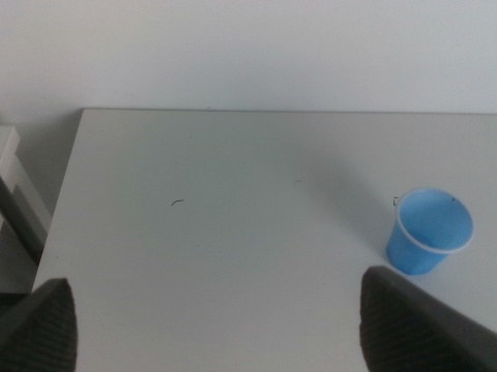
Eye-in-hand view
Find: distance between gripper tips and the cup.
About 42.7cm from the cup.
